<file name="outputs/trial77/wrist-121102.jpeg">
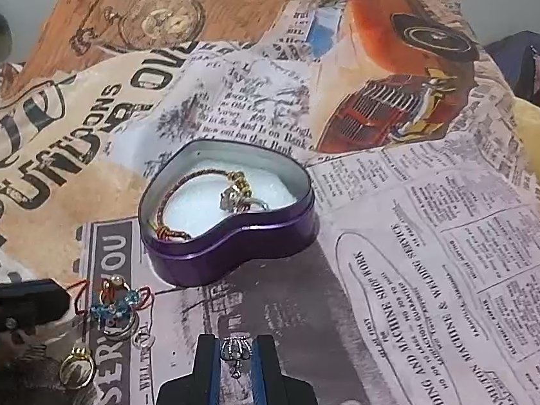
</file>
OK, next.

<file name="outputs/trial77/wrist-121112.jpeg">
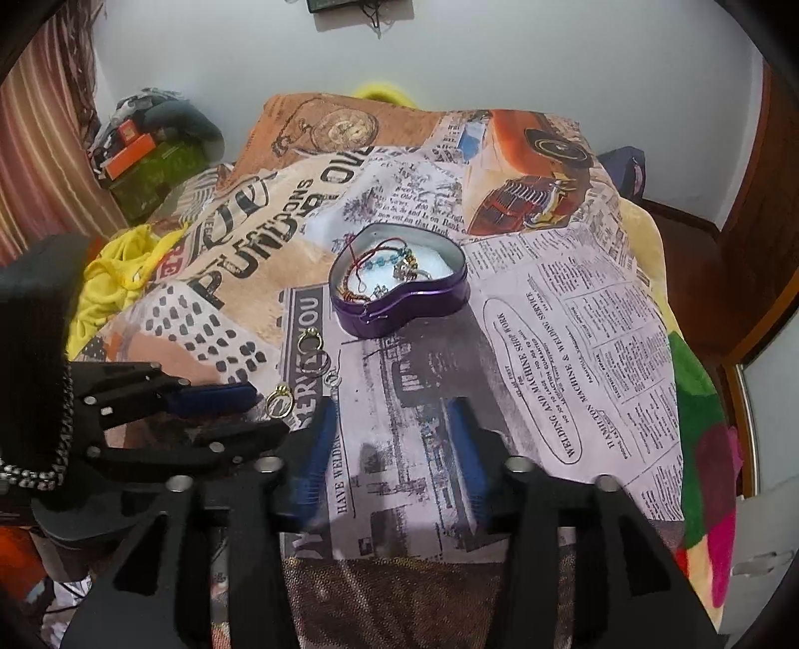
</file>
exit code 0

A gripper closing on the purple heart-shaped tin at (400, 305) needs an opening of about 4.0 inches.
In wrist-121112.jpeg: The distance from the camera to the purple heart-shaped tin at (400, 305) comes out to 8.2 inches.
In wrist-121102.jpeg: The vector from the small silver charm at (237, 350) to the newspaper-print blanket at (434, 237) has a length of 5.2 inches.
